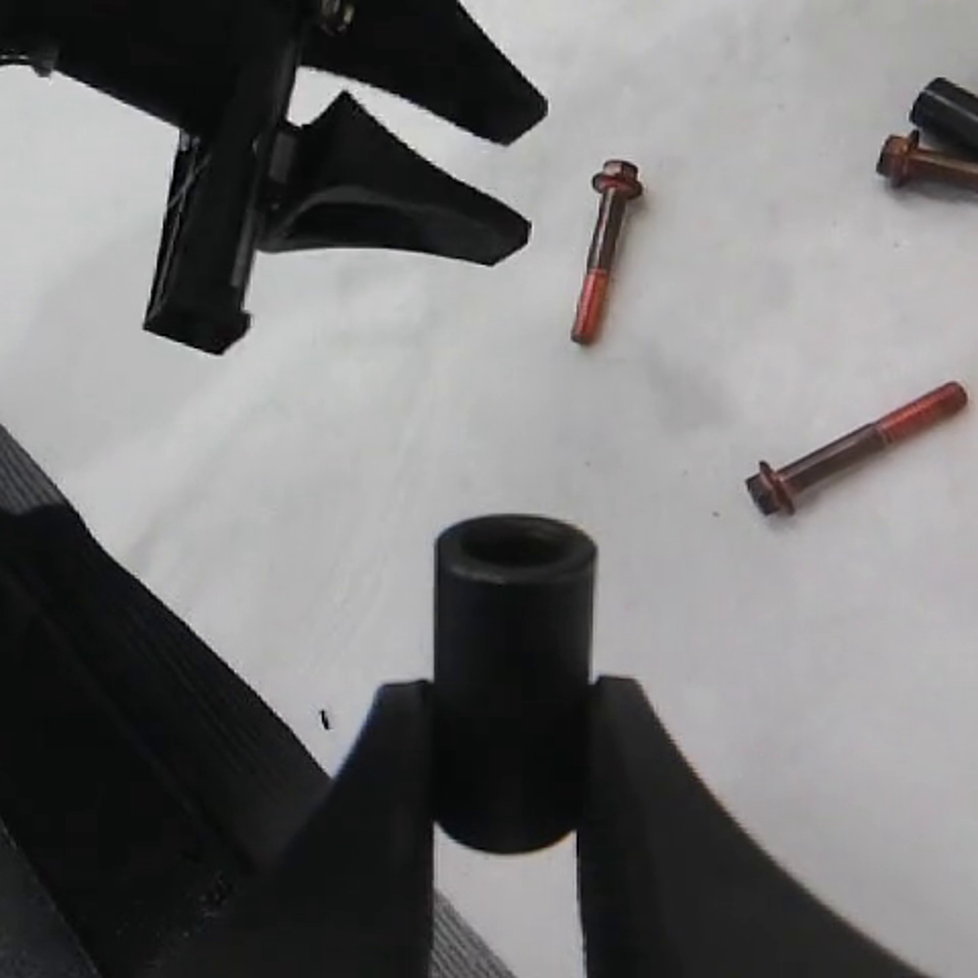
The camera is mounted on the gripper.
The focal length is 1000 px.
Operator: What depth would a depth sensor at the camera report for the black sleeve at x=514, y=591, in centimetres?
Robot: 10.1 cm, roughly.
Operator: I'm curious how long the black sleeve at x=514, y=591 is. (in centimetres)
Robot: Estimated 3.7 cm.
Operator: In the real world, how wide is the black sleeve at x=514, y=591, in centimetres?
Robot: Probably around 1.7 cm.
